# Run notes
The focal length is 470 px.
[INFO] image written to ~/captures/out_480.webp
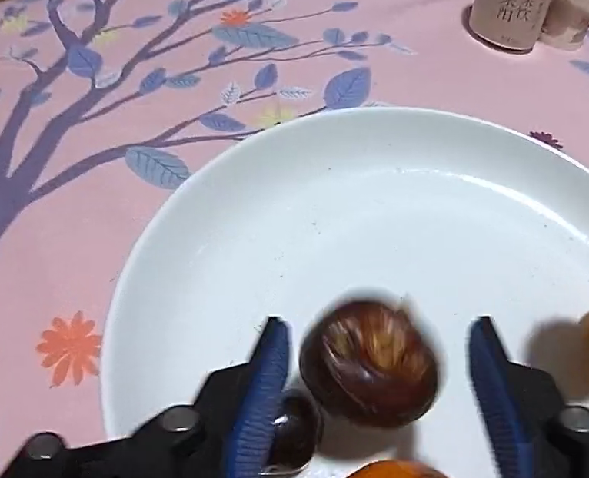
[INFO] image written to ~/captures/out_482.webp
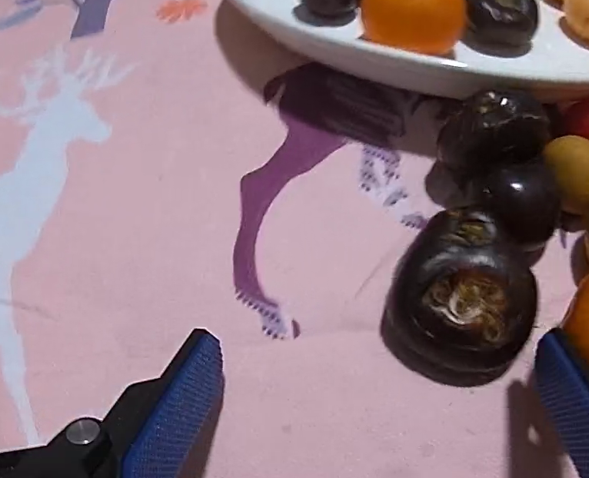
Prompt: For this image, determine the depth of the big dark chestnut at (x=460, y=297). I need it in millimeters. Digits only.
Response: 112

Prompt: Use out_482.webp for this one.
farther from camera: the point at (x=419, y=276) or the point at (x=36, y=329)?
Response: point at (x=36, y=329)

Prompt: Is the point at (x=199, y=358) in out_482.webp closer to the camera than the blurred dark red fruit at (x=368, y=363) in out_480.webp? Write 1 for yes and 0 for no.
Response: 1

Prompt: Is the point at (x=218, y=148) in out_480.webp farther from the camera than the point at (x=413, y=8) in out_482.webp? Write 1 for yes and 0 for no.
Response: 1

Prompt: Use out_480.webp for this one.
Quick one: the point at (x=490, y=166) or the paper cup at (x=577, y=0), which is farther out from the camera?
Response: paper cup at (x=577, y=0)

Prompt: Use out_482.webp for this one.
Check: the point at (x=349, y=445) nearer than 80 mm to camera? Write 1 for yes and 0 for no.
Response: 0

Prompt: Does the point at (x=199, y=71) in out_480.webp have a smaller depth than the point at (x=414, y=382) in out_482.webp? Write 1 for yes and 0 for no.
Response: 0

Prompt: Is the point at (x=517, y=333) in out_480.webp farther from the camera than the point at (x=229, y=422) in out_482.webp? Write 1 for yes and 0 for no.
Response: 1

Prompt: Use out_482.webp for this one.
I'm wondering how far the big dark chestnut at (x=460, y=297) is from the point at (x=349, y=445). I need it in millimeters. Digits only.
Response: 50

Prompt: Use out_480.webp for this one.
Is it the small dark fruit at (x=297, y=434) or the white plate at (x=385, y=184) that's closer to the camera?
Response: small dark fruit

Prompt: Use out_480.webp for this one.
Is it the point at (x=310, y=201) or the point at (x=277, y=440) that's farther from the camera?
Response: point at (x=310, y=201)

